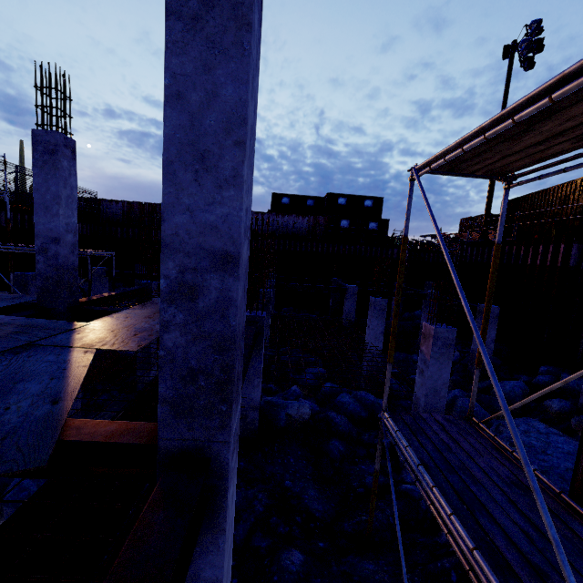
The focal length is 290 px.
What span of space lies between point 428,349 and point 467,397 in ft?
16.2

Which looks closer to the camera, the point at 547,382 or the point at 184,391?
the point at 184,391

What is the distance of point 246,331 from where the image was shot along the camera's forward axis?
253 inches

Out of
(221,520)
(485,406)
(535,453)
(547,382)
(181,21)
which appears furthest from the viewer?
(547,382)

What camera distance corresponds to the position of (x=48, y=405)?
118 inches

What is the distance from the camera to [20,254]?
18141 millimetres

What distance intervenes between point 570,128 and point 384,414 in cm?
430

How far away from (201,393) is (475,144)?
3.56m

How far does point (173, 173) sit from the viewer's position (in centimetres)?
216

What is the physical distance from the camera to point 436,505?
3.19 metres

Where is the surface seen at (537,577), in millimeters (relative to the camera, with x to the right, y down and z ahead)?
(2069, 2405, 2447)

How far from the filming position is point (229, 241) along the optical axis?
2.24 metres

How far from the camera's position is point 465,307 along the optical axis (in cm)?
287

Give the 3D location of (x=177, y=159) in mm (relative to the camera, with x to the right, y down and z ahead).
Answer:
(-843, -970, 2148)

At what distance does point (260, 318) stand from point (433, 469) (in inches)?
188

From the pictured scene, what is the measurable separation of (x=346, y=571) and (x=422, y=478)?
9.10ft

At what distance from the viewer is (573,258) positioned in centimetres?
1156

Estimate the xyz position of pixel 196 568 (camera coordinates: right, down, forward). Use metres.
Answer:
(-0.85, 2.47, 2.59)

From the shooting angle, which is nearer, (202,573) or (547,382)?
(202,573)

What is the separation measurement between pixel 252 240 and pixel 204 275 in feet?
81.6

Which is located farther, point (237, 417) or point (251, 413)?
point (251, 413)

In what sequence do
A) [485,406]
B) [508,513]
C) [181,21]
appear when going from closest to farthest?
[181,21]
[508,513]
[485,406]

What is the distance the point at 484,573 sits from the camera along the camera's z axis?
8.17 feet
